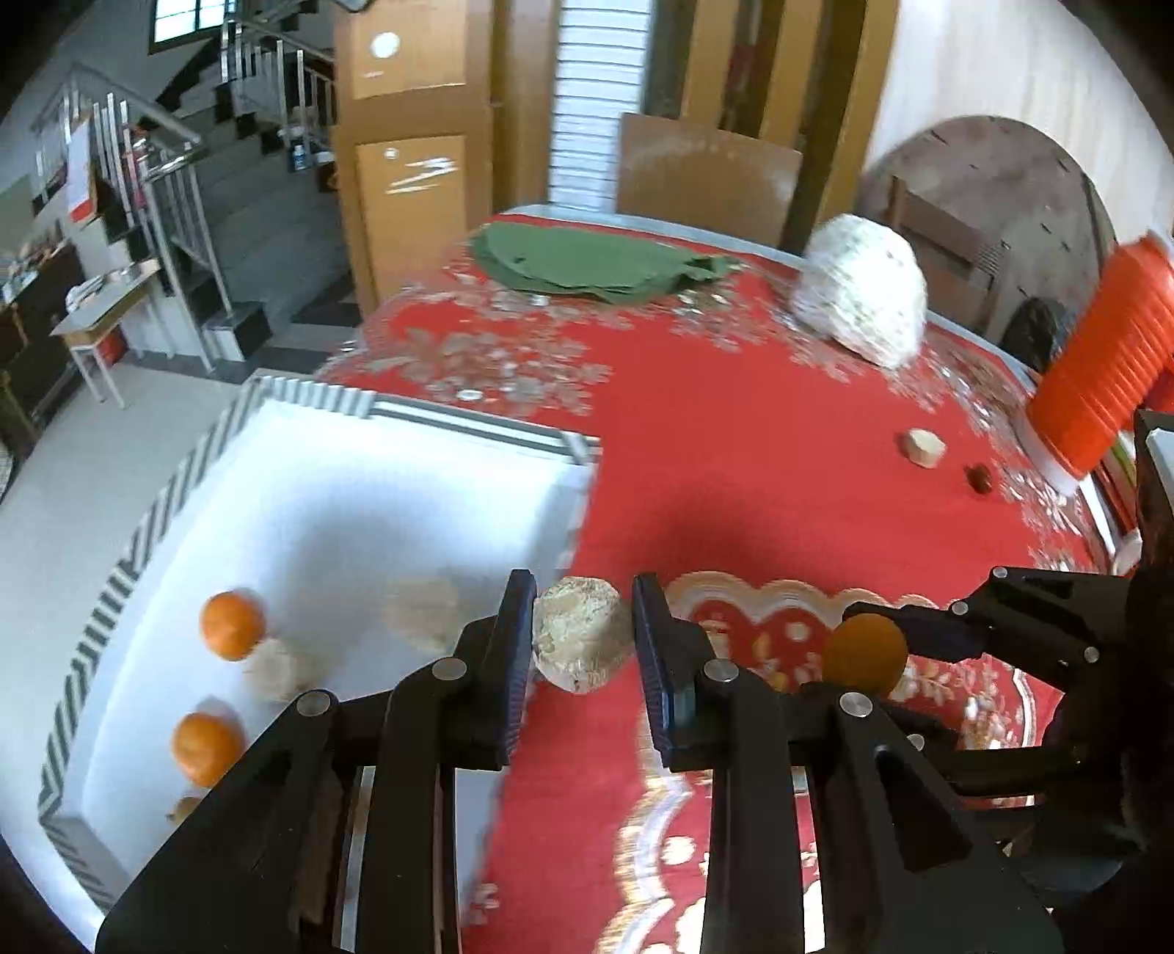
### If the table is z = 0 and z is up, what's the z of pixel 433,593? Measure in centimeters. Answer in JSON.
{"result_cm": 2.4}

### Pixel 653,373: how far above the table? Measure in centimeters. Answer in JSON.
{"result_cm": 0.0}

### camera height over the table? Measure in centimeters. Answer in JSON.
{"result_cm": 19.0}

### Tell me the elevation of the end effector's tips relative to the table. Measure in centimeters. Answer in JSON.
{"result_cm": 6.7}

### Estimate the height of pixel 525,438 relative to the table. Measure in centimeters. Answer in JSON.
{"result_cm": 3.1}

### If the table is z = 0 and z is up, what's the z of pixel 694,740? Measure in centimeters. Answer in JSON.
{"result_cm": 11.2}

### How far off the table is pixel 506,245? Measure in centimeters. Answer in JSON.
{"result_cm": 1.9}

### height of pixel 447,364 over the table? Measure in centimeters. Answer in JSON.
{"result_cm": 0.0}

